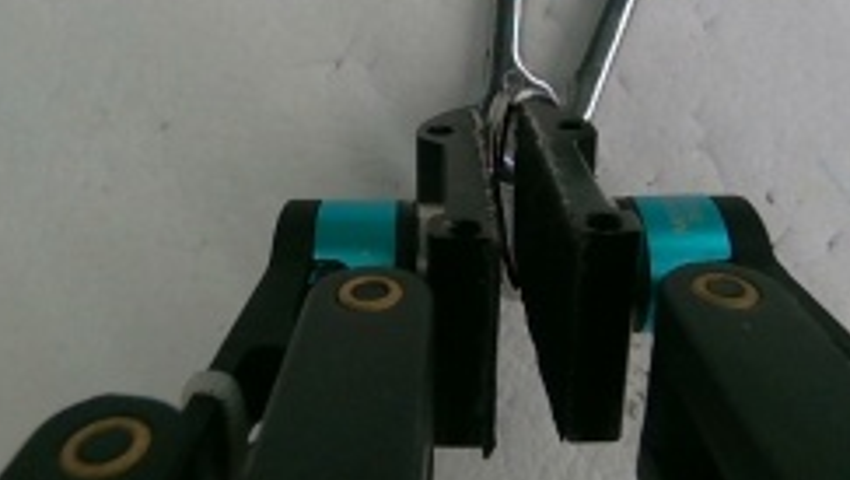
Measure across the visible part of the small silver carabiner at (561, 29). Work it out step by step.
Physical span ≈ 2.0 cm
Opposite edges: (497, 20), (621, 38)
Span in pixels = √((621 − 497)² + (38 − 20)²) = 125 px
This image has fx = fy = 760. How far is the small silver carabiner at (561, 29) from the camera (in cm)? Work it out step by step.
Depth = focal length × physical span ÷ span in pixels = 760 × 2.0 ÷ 125 = 12.2 cm
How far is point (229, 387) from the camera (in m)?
0.067
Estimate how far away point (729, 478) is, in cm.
5.6
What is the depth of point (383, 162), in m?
0.117
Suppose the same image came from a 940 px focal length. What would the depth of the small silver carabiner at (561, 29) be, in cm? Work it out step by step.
Depth = focal length × physical span ÷ span in pixels = 940 × 2.0 ÷ 125 = 15.0 cm
